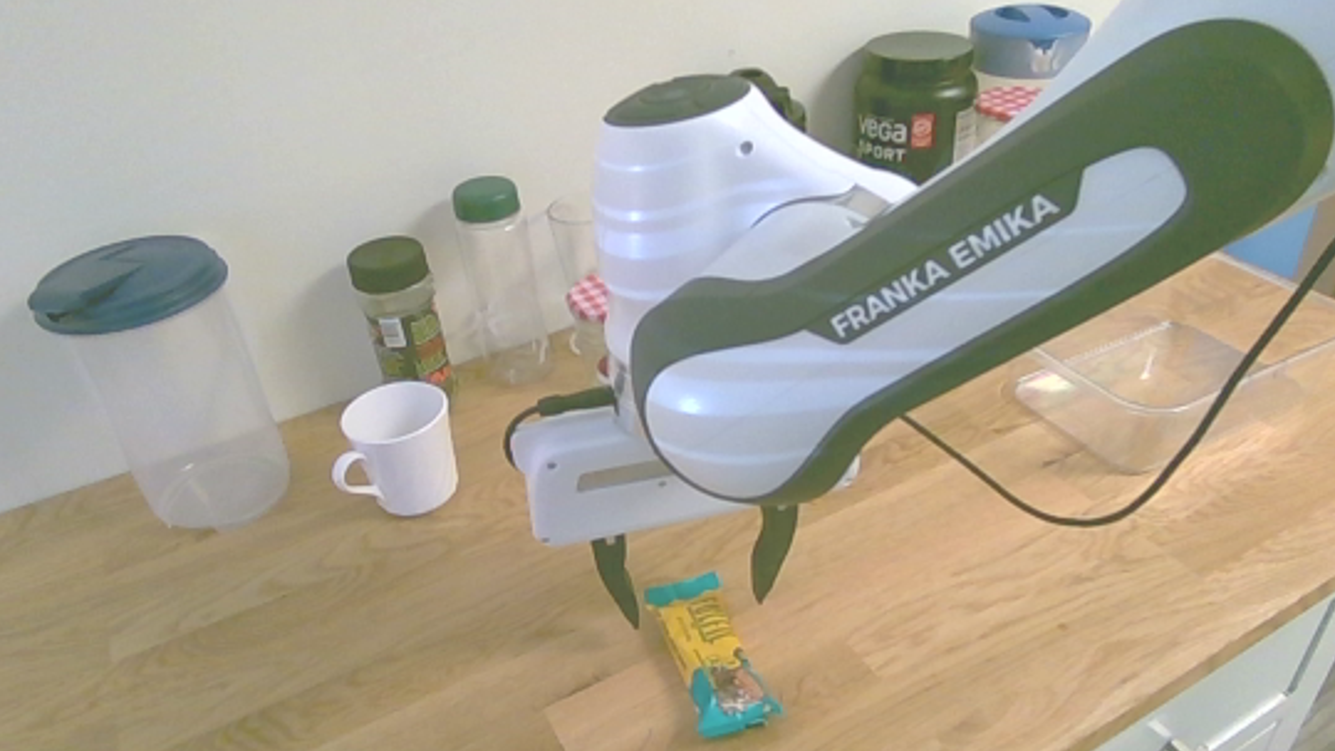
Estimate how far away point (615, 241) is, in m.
0.452
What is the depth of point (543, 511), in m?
0.548
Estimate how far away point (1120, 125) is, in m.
0.262
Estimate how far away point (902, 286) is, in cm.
30.8
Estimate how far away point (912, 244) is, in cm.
30.1
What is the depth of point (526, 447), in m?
0.536
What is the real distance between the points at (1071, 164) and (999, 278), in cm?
3.9
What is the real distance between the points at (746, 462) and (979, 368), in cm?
9.2
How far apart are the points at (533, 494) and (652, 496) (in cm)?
6.8
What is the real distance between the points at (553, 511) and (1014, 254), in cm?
32.7
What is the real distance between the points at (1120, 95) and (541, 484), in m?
0.358
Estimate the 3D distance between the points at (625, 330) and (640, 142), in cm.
10.0
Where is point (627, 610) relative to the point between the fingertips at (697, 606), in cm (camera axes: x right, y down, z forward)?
-4.5, -0.2, -2.8
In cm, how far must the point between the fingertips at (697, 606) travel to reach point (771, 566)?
6.1
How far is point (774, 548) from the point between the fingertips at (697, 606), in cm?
7.2
